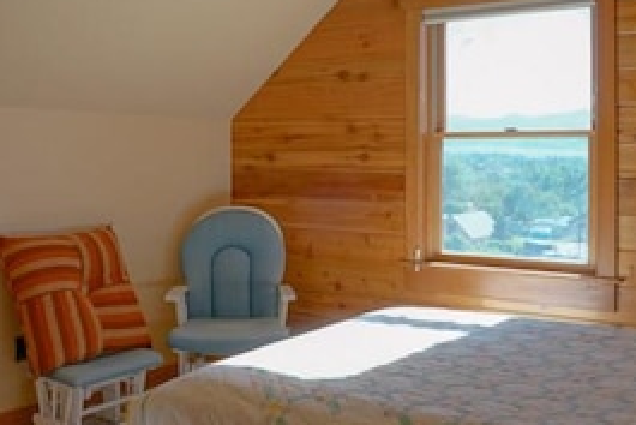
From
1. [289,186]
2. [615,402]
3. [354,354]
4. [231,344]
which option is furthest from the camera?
[289,186]

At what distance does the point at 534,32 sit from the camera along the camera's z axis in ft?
12.4

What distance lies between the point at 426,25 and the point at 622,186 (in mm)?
1300

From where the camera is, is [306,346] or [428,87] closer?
[306,346]

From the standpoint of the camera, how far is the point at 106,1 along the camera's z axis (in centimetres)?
342

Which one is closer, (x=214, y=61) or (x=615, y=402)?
(x=615, y=402)

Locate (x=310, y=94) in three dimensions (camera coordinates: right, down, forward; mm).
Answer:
(-35, -666, 4484)

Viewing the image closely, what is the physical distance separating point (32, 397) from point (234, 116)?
76.6 inches

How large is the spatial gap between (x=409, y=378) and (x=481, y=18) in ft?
7.32

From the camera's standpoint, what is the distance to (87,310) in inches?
144

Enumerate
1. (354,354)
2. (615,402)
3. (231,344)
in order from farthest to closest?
(231,344), (354,354), (615,402)

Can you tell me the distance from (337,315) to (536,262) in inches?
46.2

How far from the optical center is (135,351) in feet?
12.5

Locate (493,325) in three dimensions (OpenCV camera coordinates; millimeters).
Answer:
(680, 436, 3039)

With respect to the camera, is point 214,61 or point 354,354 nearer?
point 354,354

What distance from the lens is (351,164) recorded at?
14.2ft

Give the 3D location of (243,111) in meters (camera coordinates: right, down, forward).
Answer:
(-0.44, -0.61, 4.78)

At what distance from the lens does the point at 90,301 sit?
12.2 feet

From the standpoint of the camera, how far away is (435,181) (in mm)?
4097

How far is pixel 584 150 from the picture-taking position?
364 centimetres

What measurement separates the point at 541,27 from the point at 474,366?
78.7 inches

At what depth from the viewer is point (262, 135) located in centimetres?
469

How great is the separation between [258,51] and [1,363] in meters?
2.05
